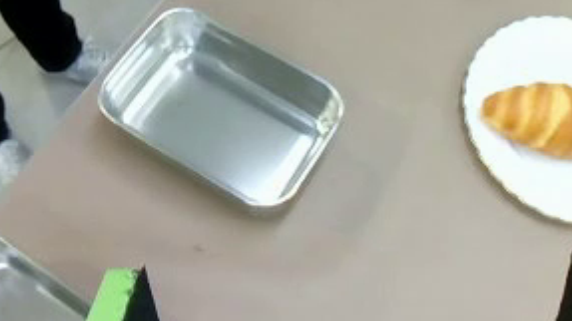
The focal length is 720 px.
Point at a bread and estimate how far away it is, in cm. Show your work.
Position in the image: (553, 118)
Opposite edges: (550, 156), (557, 84)
Apparent size = √((557 − 550)² + (156 − 84)²) = 72 px
Physical size ≈ 6.6 cm
Distance from the camera = focal length × physical size ÷ apparent size = 720 × 6.6 ÷ 72 = 66.0 cm
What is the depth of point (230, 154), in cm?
62.0
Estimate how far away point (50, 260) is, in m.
0.560
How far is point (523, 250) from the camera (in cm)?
60.3
